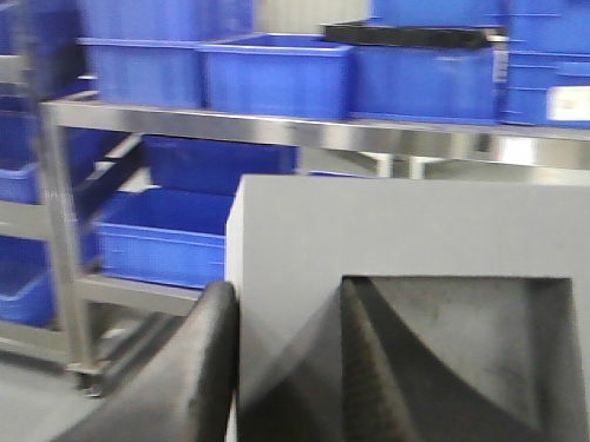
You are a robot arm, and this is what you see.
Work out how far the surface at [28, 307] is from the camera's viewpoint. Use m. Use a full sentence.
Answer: Relative to the camera, the surface at [28, 307] sits at a depth of 1.769 metres.
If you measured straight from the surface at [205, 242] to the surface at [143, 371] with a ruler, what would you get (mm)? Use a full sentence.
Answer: The 3D distance between the surface at [205, 242] and the surface at [143, 371] comes to 1448 millimetres.
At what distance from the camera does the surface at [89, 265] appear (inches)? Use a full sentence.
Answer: The z-distance from the camera to the surface at [89, 265] is 66.3 inches.
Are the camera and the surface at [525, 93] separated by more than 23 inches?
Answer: Yes.
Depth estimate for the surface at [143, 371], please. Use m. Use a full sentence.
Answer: From the lens, the surface at [143, 371] is about 0.093 metres away.
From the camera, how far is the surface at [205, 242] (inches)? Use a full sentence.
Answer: The distance from the camera to the surface at [205, 242] is 60.1 inches.
